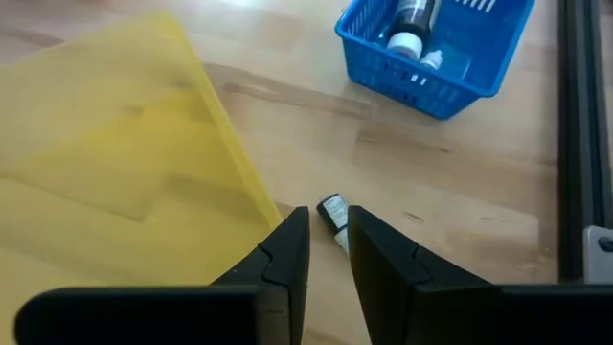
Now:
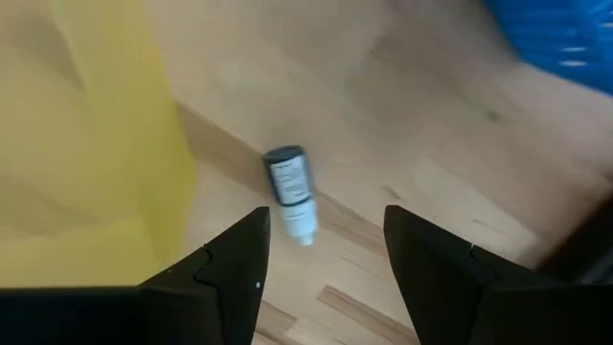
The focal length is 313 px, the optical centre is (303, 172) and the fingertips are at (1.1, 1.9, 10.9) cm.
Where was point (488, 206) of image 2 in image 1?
[485, 204]
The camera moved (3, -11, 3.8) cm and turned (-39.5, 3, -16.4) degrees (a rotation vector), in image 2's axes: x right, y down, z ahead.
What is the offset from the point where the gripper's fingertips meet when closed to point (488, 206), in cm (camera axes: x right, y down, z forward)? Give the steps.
Match in image 1: (485, 204)
Lens distortion: small
Corrected for the turn = (485, 204) rotated by (39.5, -3, 16.4) degrees = (500, 30)
Disparity in y = 30 - 206 = -176 px
Pixels from centre = 30 - 172 = -142 px
Depth = (focal length * move down - pixels from centre * move ahead) / disparity = (313 * (-11) - (-142) * 3.8) / (-176) = (-3443 - (-539.6)) / (-176) = -2903.4 / (-176) = 16.5 cm
Right of the camera = (x - centre x) * depth / focal length = (488 - 303) * 16.5 / 313 = 9.8 cm
Down from the camera = (y - centre y) * depth / focal length = (206 - 172) * 16.5 / 313 = 1.8 cm
From the fingertips = (right, down, depth) - fingertips = (9.8, 1.8, 16.5) - (1.1, 1.9, 10.9) = (8.7, -0.1, 5.6) cm
Would closing now pinch that exact spot? no
